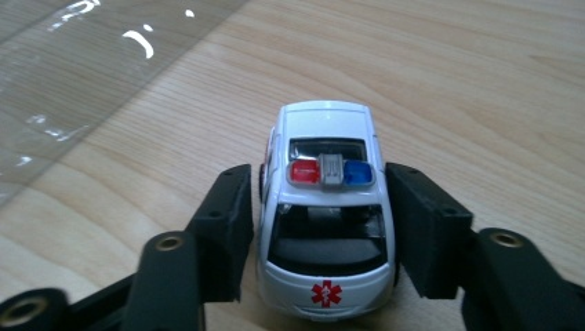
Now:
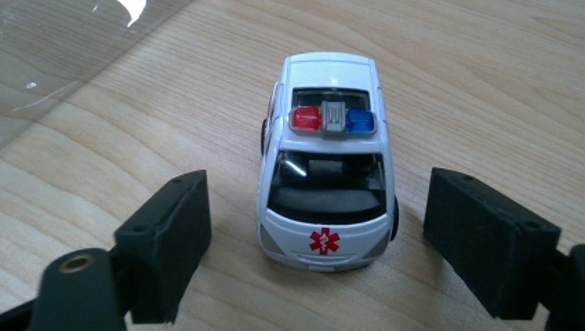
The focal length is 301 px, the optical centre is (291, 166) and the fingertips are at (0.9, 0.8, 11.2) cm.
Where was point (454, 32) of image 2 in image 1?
[452, 74]
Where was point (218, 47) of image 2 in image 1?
[213, 98]
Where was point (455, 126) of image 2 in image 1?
[458, 177]
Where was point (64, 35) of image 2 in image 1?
[60, 90]
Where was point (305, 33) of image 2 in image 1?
[301, 81]
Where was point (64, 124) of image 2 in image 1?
[56, 188]
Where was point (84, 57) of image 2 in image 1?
[79, 113]
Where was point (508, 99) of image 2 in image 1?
[512, 147]
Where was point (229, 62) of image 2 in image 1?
[224, 115]
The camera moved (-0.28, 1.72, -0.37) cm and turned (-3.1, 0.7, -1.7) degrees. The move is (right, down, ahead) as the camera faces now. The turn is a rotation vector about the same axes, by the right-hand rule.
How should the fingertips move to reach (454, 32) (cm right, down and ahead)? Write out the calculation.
Same point in image 1: (452, 74)
Lens distortion: small
Without the rotation = (452, 74) rotated by (3.1, -0.7, 1.7) degrees = (453, 61)
Shift in y = 61 − 32 = 29 px
Pixels from centre = 61 − 166 = -105 px
Depth = (focal length × move down − pixels from centre × move ahead) / shift = (301 × 1.72 − (-105) × (-0.37)) / 29 = (517.72 − 38.85) / 29 = 478.87 / 29 = 16.5 cm
Right of the camera ≈ 9.1 cm
Down from the camera ≈ -7.4 cm
Offset = (right, down, depth) − fingertips = (9.1, -7.4, 16.5) − (0.9, 0.8, 11.2) = (8.2, -8.2, 5.3) cm
Is that point where the fingertips would close? no
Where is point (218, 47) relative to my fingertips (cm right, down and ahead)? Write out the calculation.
Same point in image 1: (213, 98)
Lens distortion: small
Without the rotation = (213, 98) rotated by (3.1, -0.7, 1.7) degrees = (210, 78)
Shift in y = 78 − 47 = 31 px
Pixels from centre = 78 − 166 = -88 px
Depth = (focal length × move down − pixels from centre × move ahead) / shift = (301 × 1.72 − (-88) × (-0.37)) / 31 = (517.72 − 32.56) / 31 = 485.16 / 31 = 15.7 cm
Right of the camera = (x − centre x) × depth / focal length = (218 − 291) × 15.7 / 301 = -3.8 cm
Down from the camera = (y − centre y) × depth / focal length = (47 − 166) × 15.7 / 301 = -6.2 cm
Offset = (right, down, depth) − fingertips = (-3.8, -6.2, 15.7) − (0.9, 0.8, 11.2) = (-4.7, -7.0, 4.5) cm
Is that point where the fingertips would close? no
